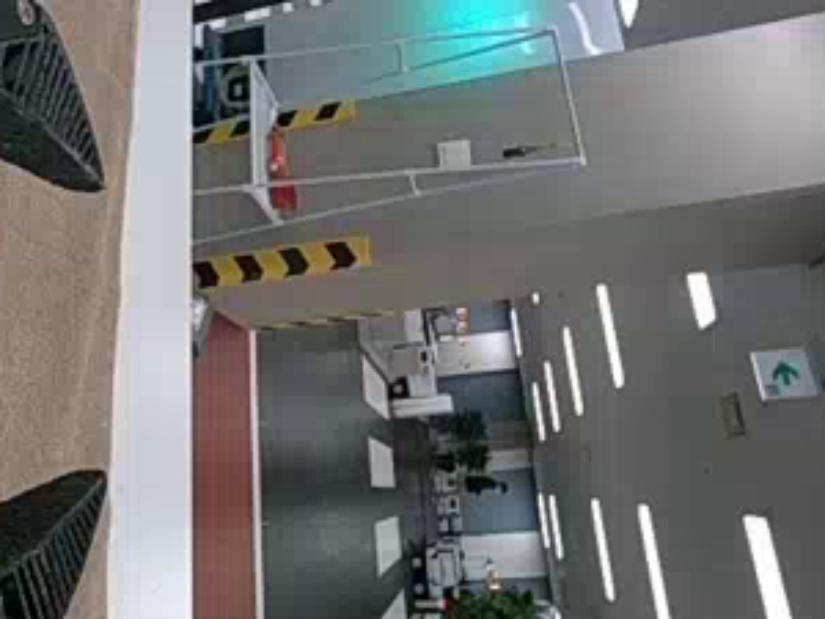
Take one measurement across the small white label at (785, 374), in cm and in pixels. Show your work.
Real size ≈ 21.1 cm
Edge pixels: (784, 351), (788, 398)
Size in pixels = √((788 - 784)² + (398 - 351)²) = 47 px
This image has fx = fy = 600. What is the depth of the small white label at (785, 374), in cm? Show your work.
Depth = focal length × real size / size in pixels = 600 × 21.1 / 47 = 269.4 cm
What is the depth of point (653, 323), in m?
4.920
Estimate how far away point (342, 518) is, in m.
5.021
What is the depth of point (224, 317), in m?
3.025
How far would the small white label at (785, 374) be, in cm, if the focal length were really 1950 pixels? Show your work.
Depth = focal length × real size / size in pixels = 1950 × 21.1 / 47 = 875.4 cm
